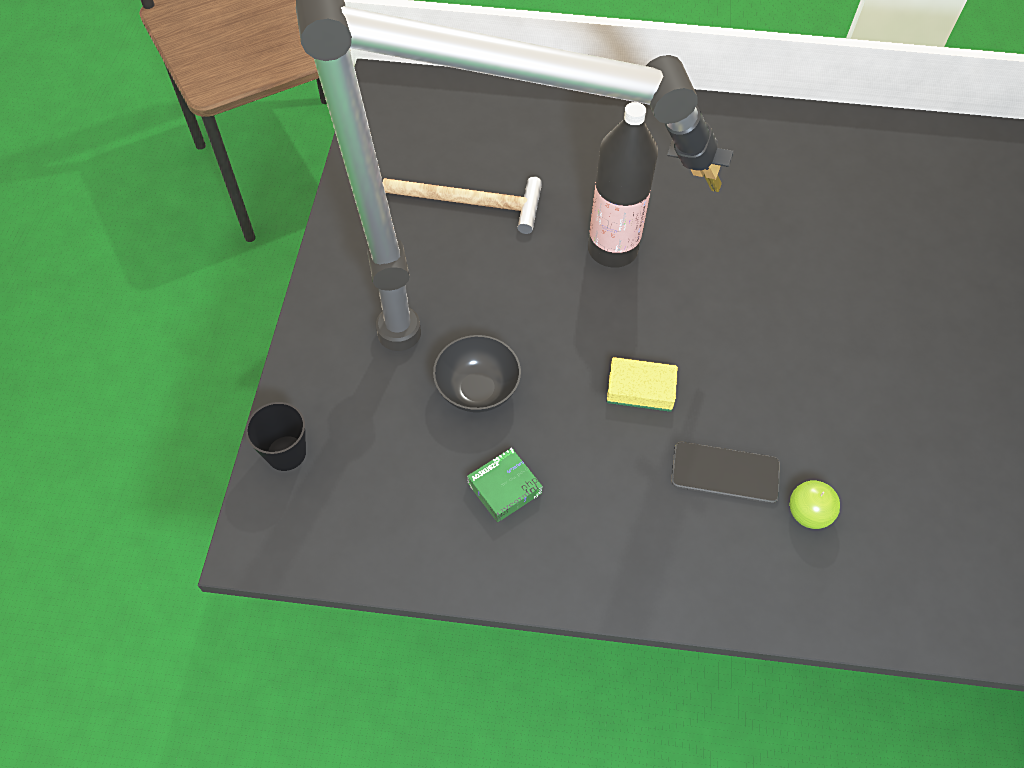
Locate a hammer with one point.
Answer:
(476, 197)

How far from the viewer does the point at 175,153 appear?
2623 millimetres

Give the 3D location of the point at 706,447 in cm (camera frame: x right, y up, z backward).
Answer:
(29.3, -9.6, -141.4)

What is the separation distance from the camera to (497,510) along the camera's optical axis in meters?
1.336

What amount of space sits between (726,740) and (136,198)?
1.998m

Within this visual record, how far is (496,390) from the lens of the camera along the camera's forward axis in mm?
1465

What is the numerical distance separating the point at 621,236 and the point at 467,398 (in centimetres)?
36.9

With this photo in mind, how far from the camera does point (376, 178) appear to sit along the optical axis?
1195 millimetres

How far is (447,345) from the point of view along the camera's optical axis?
1.453 meters

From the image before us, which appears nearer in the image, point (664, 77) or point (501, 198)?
point (664, 77)

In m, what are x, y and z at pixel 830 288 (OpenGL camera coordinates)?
(0.537, 0.161, -1.582)

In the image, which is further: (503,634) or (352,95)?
(503,634)

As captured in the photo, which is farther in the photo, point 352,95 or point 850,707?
point 850,707

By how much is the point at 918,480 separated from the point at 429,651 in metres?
1.015

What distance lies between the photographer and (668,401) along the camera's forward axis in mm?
1428

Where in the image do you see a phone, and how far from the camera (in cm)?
(726, 472), 139.2 cm

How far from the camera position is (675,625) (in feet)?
4.203

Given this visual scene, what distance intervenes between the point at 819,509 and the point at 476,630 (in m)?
0.873

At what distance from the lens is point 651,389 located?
1.436 m
